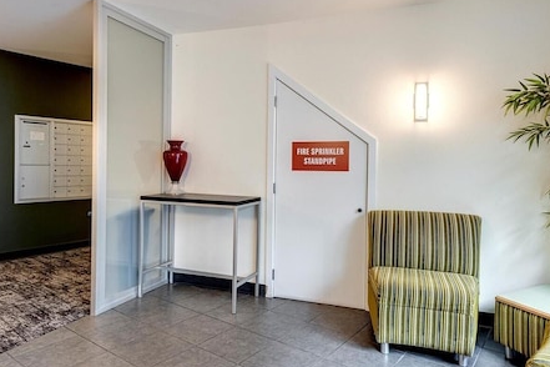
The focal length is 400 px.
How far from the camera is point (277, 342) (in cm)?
280

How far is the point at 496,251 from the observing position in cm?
301

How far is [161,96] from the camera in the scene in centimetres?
413

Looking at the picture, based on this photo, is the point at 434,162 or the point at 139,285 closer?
the point at 434,162

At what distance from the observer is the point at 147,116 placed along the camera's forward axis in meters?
3.96

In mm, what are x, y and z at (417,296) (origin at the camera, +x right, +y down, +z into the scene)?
(912, 725, 2486)

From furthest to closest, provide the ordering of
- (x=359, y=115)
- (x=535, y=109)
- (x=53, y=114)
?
(x=53, y=114), (x=359, y=115), (x=535, y=109)

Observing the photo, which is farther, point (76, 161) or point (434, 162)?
point (76, 161)

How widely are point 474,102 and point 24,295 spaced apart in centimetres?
429

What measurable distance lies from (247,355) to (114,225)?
1.73 metres

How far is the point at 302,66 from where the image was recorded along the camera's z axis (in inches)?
145

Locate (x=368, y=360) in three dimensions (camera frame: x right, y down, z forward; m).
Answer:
(0.61, 1.16, 2.53)

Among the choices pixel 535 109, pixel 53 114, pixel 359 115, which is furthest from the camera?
pixel 53 114

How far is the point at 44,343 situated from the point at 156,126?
2155 millimetres

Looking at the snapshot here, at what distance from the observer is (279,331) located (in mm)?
3000

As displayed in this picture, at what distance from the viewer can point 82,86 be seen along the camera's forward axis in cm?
583

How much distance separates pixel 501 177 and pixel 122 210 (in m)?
3.19

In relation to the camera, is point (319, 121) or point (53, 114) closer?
point (319, 121)

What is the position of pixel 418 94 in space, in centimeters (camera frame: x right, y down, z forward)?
(115, -71, 322)

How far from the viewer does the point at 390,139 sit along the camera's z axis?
3348 mm

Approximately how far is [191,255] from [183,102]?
157 cm

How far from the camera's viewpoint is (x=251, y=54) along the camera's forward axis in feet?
12.7

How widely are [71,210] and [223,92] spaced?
3.20 metres
